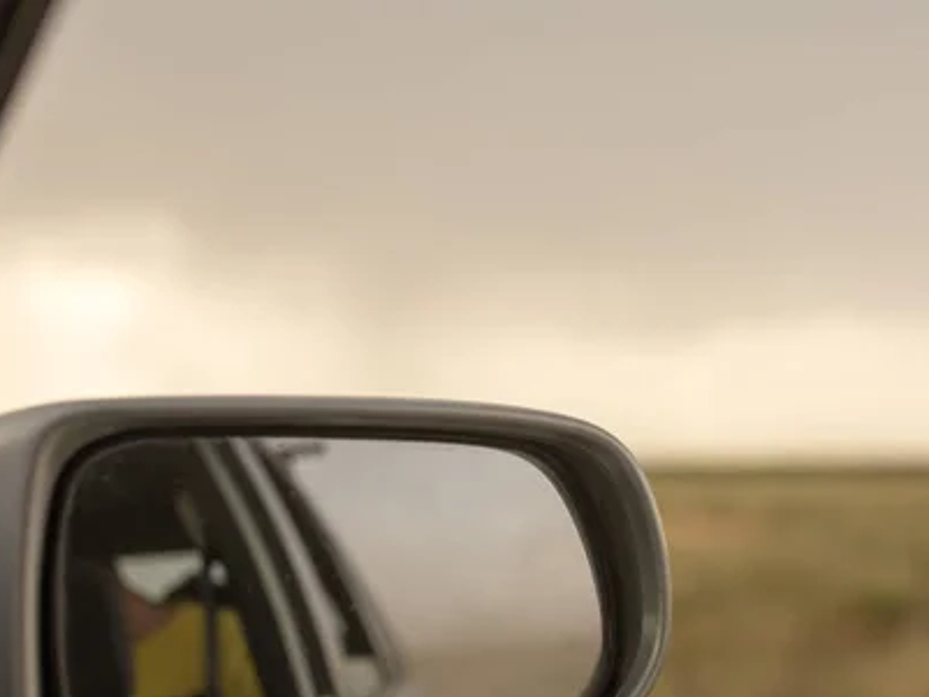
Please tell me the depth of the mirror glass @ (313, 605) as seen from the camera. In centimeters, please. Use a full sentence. The depth at the mirror glass @ (313, 605) is 72.9 centimetres.
